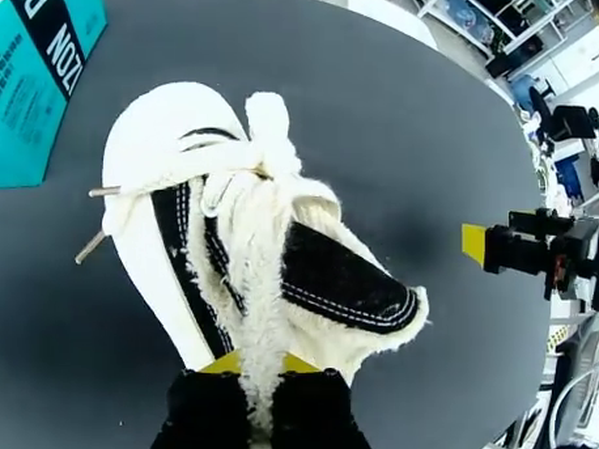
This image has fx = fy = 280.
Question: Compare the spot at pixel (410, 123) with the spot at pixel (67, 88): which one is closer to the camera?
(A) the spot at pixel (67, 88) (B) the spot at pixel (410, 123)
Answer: A

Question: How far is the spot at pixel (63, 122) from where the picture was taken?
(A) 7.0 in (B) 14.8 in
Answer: A

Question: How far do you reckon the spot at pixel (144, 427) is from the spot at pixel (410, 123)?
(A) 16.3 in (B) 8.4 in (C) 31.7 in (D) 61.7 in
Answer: A

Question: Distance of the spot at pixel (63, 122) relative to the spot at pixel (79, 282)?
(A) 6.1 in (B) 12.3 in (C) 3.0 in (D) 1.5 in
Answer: A

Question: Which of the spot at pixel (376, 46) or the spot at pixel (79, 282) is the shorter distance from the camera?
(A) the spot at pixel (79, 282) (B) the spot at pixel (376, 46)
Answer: A

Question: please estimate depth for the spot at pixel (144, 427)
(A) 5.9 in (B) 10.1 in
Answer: A

